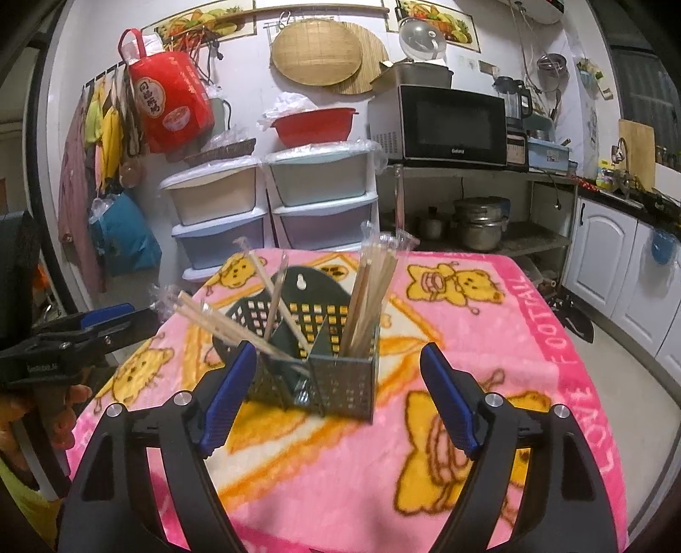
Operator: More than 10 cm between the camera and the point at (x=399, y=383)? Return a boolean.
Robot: true
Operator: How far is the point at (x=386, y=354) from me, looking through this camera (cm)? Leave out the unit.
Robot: 36.5
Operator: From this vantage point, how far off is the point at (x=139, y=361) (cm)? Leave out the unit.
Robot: 37.2
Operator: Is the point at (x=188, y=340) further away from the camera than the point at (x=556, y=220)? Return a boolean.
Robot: false
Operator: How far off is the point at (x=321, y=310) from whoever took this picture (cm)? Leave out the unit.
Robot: 29.4
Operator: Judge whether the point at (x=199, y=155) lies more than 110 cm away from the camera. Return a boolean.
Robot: false
